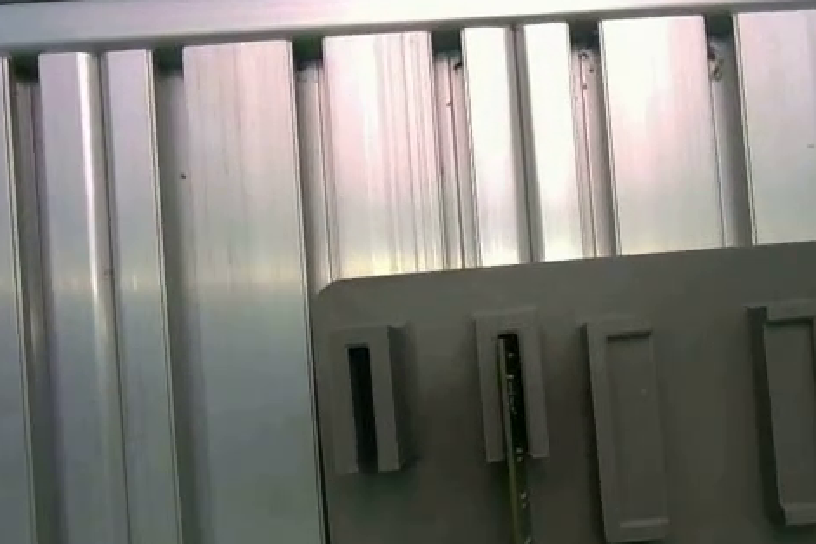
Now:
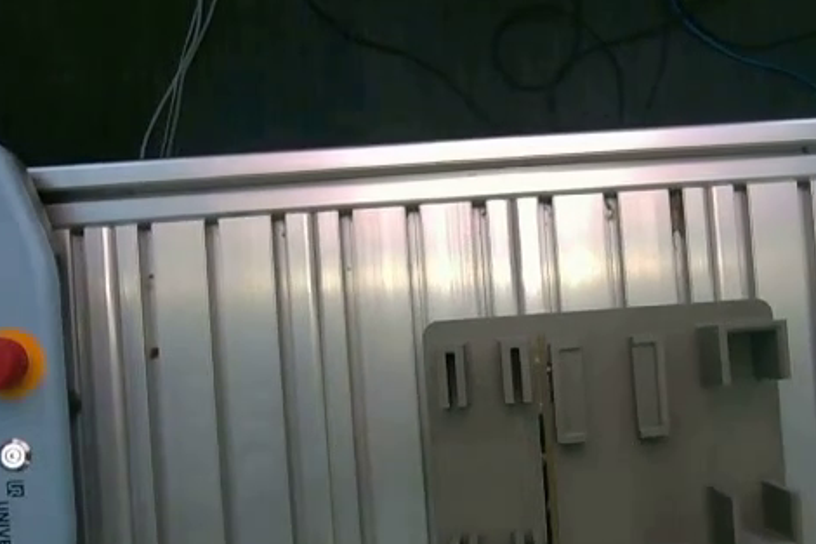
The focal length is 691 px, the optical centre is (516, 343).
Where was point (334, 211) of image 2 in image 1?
[143, 49]
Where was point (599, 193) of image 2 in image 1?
[696, 16]
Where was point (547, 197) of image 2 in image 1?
[589, 23]
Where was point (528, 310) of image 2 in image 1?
[548, 253]
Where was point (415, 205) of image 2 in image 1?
[314, 40]
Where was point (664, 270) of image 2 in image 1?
out of view
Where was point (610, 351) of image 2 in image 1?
[722, 341]
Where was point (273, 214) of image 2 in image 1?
[13, 56]
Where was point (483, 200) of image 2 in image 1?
[456, 29]
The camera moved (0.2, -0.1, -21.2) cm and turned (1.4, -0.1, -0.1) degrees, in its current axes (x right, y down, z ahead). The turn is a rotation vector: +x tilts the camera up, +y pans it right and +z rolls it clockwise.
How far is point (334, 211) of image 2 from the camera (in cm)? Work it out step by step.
In image 1: (143, 49)
Lens distortion: small
With the camera's turn undone = (143, 49) rotated by (-1.4, 0.1, 0.1) degrees = (149, 68)
Shift in x = 149 - 334 = -185 px
Pixels from centre = 149 - 516 = -367 px
Depth = (focal length · move right - pixels from centre · move ahead) / shift = (691 · 0.2 - (-367) · (-21.2)) / (-185) = (138.2 - 7780.4) / (-185) = -7642.2 / (-185) = 41.3 cm
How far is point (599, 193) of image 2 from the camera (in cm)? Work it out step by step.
In image 1: (696, 16)
Lens distortion: small
With the camera's turn undone = (696, 16) rotated by (-1.4, 0.1, 0.1) degrees = (696, 37)
Shift in y = 37 - 193 = -156 px
Pixels from centre = 37 - 343 = -306 px
Depth = (focal length · move down - pixels from centre · move ahead) / shift = (691 · (-0.1) - (-306) · (-21.2)) / (-156) = (-69.1 - 6487.2) / (-156) = -6556.3 / (-156) = 42.0 cm
